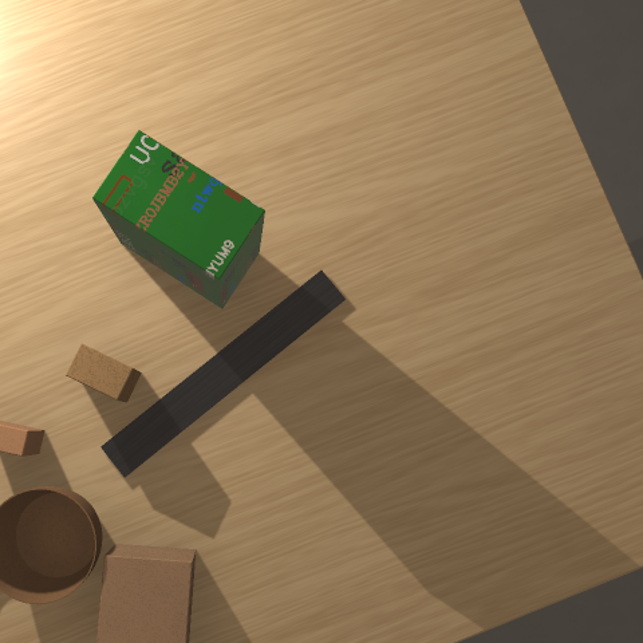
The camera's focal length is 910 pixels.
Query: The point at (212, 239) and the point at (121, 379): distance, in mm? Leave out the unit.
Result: 147
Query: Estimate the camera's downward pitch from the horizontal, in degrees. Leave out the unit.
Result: 82
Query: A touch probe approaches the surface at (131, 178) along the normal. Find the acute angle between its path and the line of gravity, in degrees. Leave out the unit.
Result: 0
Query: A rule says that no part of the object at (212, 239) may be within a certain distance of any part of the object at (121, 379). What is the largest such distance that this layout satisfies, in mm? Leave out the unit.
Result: 81
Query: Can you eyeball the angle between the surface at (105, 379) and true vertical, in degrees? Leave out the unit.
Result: 90
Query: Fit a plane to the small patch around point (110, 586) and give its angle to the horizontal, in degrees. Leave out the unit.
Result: 0
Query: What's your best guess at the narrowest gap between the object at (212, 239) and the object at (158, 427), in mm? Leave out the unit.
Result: 27
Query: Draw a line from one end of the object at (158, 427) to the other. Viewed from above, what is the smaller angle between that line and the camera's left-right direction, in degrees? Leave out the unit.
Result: 39
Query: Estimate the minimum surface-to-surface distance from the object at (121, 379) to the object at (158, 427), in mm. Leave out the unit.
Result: 15
